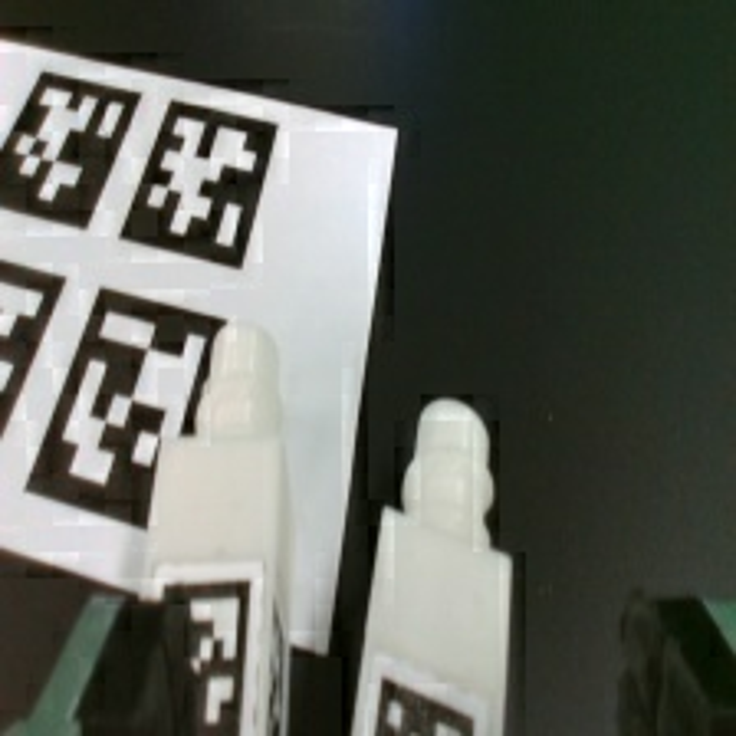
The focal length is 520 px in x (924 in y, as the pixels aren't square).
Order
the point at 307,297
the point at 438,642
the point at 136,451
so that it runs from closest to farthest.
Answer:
the point at 438,642, the point at 136,451, the point at 307,297

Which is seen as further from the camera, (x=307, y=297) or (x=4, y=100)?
(x=4, y=100)

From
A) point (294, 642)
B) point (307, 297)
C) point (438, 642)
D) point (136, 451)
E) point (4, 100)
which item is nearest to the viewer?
point (438, 642)

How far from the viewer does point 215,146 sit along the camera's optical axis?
212mm

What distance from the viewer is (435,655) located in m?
0.110

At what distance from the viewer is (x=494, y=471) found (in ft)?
0.527

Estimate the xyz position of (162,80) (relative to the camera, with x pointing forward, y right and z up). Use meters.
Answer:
(0.227, -0.092, 0.069)

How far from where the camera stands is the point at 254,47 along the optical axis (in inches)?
9.30

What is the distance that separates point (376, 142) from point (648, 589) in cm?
13.4

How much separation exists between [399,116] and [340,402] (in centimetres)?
8.7

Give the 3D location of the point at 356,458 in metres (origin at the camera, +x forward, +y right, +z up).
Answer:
(0.161, -0.005, -0.017)

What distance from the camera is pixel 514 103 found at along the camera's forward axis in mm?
224

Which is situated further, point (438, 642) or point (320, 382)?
point (320, 382)

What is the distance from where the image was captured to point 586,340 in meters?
0.179

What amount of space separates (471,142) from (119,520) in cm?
15.2

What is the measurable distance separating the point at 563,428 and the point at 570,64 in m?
0.114

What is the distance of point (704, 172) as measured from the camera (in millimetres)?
210

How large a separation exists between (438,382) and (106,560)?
104 millimetres

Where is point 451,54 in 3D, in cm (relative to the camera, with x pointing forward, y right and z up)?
(23.6, 3.6, 7.9)

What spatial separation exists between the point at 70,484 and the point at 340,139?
4.75 inches

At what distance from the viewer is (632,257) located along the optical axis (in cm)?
19.3

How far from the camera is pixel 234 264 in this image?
190mm

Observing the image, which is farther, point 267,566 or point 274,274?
point 274,274
